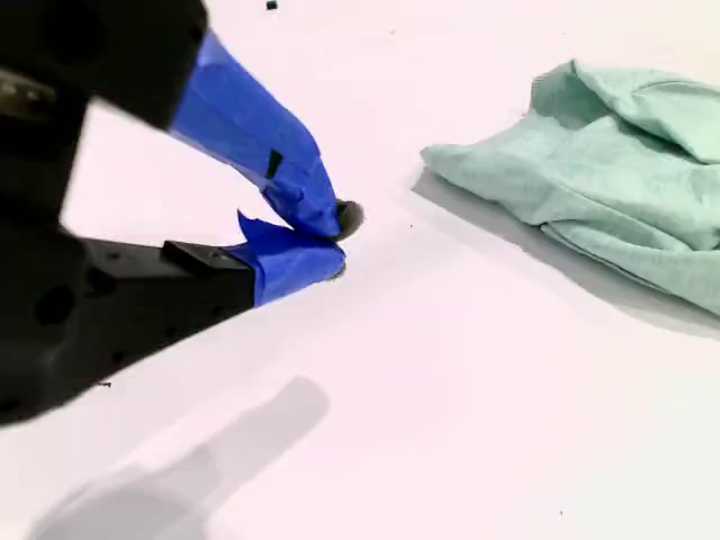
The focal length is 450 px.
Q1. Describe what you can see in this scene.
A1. A dark gripper with blue tape around its fingertips reaches in from the left over a plain white surface. A crumpled piece of pale green fabric lies on the surface to the right. The gripper casts a soft shadow below it, and there are a few small dark specks on the surface.

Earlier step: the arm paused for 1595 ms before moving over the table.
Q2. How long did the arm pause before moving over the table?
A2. The arm paused for 1595 ms.

Q3. Please estimate how far the surface at x=518, y=469 lies from the shirt at x=595, y=170.
A3. about 11.4 cm

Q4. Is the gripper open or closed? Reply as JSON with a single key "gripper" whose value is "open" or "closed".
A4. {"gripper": "closed"}

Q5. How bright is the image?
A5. The image is very bright, with the white surface looking washed out.

